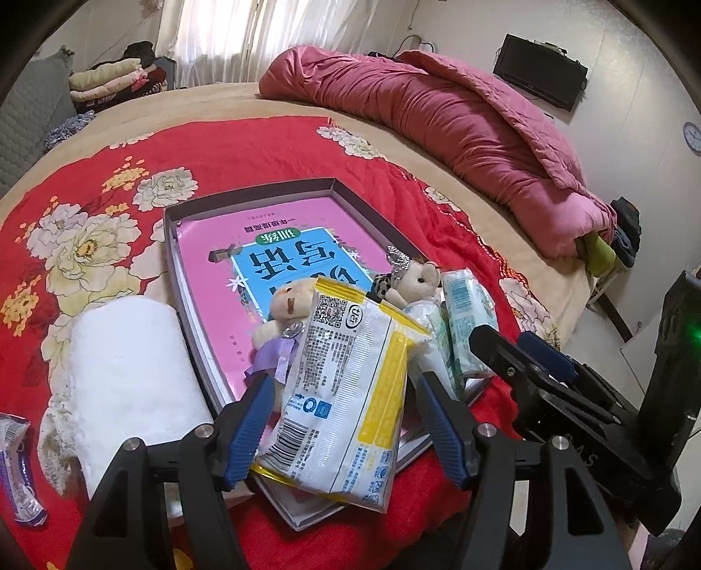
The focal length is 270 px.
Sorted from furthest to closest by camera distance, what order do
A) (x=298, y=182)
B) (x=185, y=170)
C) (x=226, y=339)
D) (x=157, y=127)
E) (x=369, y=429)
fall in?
(x=157, y=127) > (x=185, y=170) > (x=298, y=182) > (x=226, y=339) > (x=369, y=429)

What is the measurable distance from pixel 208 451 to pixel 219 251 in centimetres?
21.9

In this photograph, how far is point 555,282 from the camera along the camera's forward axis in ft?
1.307

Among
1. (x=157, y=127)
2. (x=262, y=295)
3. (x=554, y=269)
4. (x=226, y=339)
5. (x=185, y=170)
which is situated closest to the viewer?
(x=226, y=339)

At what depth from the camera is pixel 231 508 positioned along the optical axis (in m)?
0.121

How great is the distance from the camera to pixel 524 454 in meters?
0.063

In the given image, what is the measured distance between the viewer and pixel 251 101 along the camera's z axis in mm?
749

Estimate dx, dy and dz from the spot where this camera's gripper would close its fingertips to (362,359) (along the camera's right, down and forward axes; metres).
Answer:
(0.008, -0.008, 0.002)

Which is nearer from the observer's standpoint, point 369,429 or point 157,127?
point 369,429

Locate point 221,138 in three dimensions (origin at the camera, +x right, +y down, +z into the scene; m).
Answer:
(-0.258, -0.343, 0.428)

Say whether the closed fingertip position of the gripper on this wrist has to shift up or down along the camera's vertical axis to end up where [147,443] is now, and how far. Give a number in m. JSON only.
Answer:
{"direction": "down", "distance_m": 0.023}

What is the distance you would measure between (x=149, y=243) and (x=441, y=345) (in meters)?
0.304

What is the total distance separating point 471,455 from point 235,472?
0.236 ft

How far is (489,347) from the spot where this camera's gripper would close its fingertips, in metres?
0.081

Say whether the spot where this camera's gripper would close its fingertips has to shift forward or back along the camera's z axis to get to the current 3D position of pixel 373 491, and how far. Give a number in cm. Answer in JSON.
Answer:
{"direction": "back", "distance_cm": 2.3}

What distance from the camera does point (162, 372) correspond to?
0.355 feet

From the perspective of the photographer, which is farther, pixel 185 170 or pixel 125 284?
pixel 185 170

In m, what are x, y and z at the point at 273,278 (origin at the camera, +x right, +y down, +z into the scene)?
(-0.068, -0.025, 0.238)

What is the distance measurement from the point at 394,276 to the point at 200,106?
3.211 feet

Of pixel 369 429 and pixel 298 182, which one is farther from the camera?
pixel 298 182

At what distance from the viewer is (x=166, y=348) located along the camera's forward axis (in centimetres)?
12.2

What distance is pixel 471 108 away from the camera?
1.640ft

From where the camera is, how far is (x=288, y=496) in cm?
11.8

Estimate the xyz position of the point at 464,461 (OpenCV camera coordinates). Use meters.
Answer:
(0.034, 0.046, 0.065)

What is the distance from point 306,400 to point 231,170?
397mm

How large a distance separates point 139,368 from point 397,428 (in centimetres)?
13.3

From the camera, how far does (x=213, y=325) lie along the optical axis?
19.4cm
